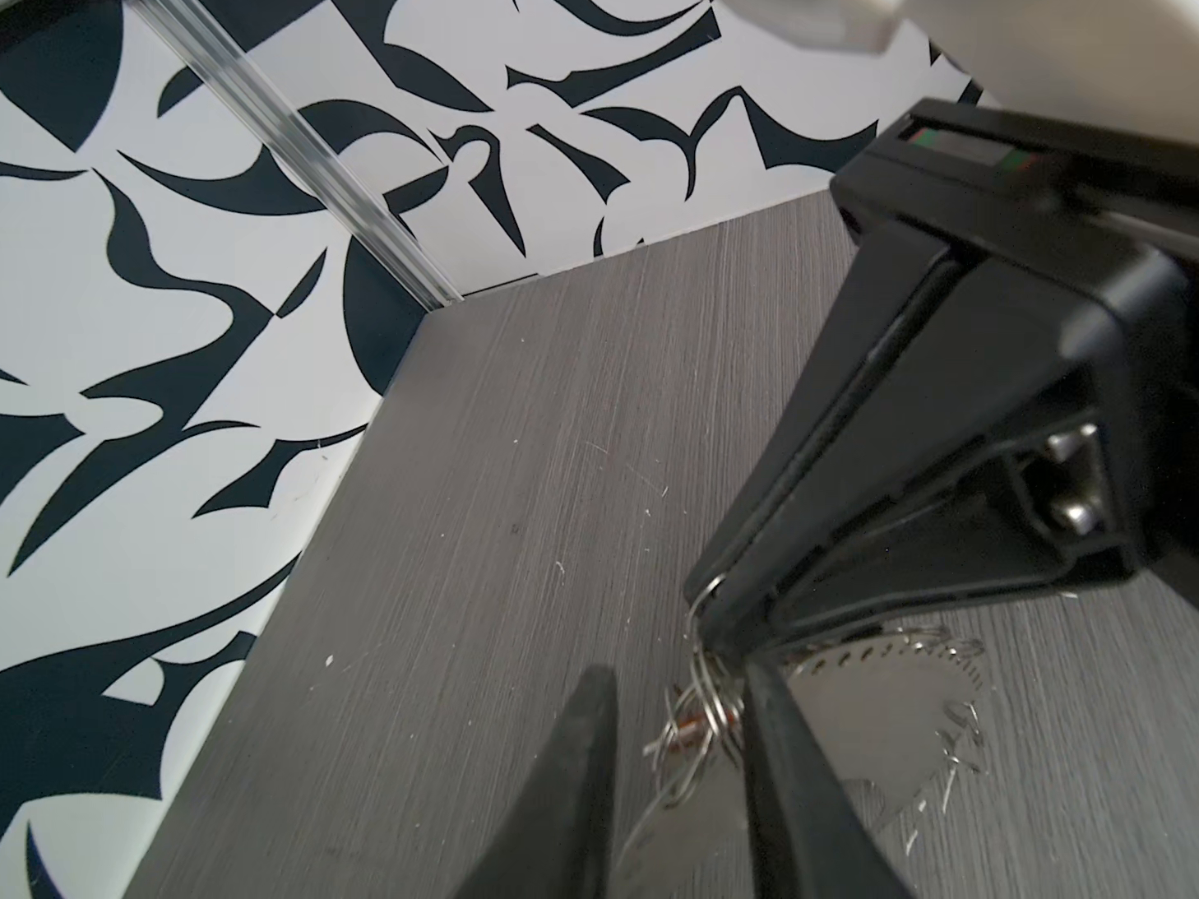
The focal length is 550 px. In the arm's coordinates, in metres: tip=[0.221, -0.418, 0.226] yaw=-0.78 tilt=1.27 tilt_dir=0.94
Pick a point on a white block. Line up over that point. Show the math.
White block: pixel (1149, 22)
Going straight down, the gripper lands at: (885, 846)
Gap right in the picture ≈ 0.082 m
Gap up in the picture ≈ 0.034 m
Picture right, in the arm's axes = (cos(yaw), sin(yaw)) = (cos(-0.78), sin(-0.78)) = (0.711, -0.703)
Picture up, in the arm's axes = (-sin(yaw), cos(yaw)) = (0.703, 0.711)
Move = gap right × picture right + gap up × picture up = 0.082 × (0.711, -0.703) + 0.034 × (0.703, 0.711) = (0.082, -0.033) m
Target = tip + move = (0.221, -0.418) + (0.082, -0.033) = (0.303, -0.451) m
Distance to move = √(0.082² + (-0.033)²) = 0.088 m
Lined up already (within 0.02 m)? 0.088 ≥ 0.02, so no
